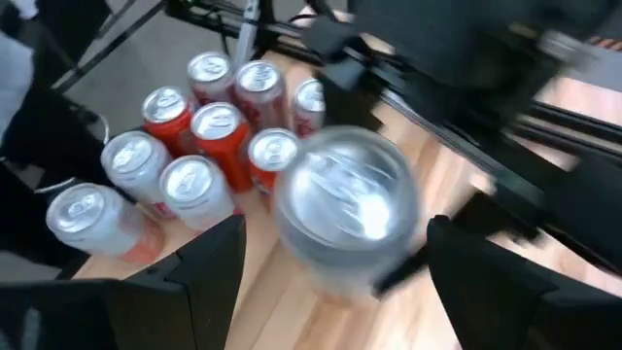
sideways alignment to the pink-and-silver aluminium drink can located at (259,82)	left: 78 mm
Wrist-cam up/down from the gripper's centerline toward the pink-and-silver aluminium drink can located at (259,82)	up
the pink-and-silver aluminium drink can located at (259,82) depth along approach from the gripper tips	306 mm
